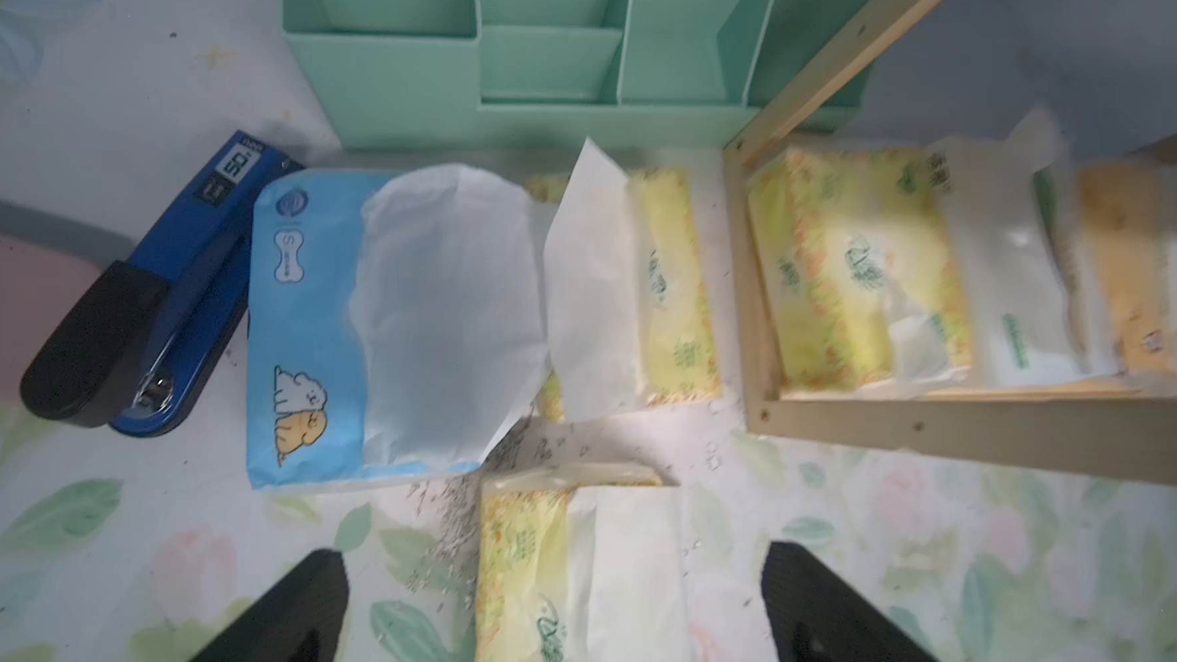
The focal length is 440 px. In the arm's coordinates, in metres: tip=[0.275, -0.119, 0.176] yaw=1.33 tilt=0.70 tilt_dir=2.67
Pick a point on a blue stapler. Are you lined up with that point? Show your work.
Blue stapler: at (120, 369)
Where the gripper would land if lowered straight down: (500, 458)
Offset right in the picture ≈ -0.165 m
Offset up in the picture ≈ 0.043 m
Picture right, in the arm's axes = (cos(yaw), sin(yaw)) = (cos(1.33), sin(1.33)) = (0.238, 0.971)
Picture up, in the arm's axes = (-sin(yaw), cos(yaw)) = (-0.971, 0.238)
Move = offset right · picture right + offset up · picture up = -0.165 · (0.238, 0.971) + 0.043 · (-0.971, 0.238) = (-0.081, -0.150) m
New position = tip + move = (0.275, -0.119) + (-0.081, -0.150) = (0.194, -0.269) m
Distance to move = √((-0.081)² + (-0.150)²) = 0.170 m
Lined up (within 0.02 m)? 0.170 ≥ 0.02, so no
